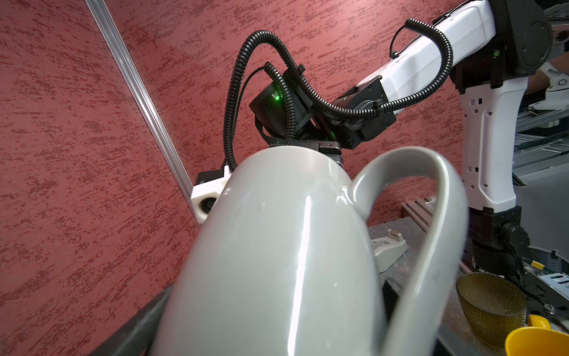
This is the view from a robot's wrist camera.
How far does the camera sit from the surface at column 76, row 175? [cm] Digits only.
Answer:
44.5
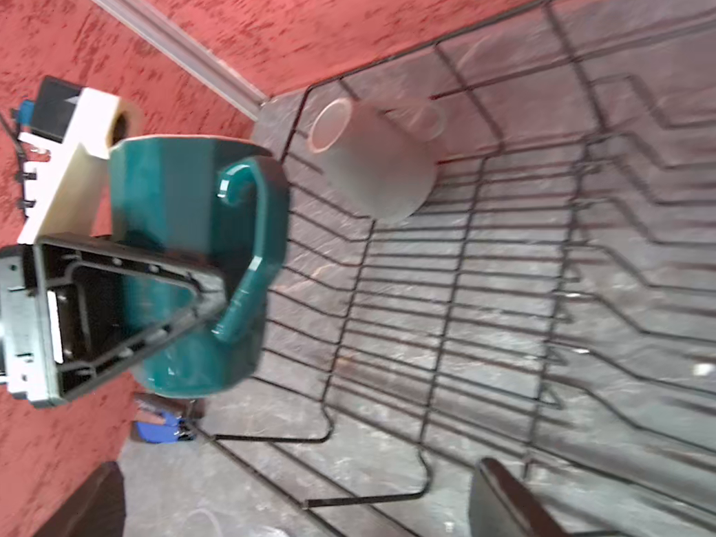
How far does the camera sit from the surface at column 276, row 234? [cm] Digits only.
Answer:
18.7
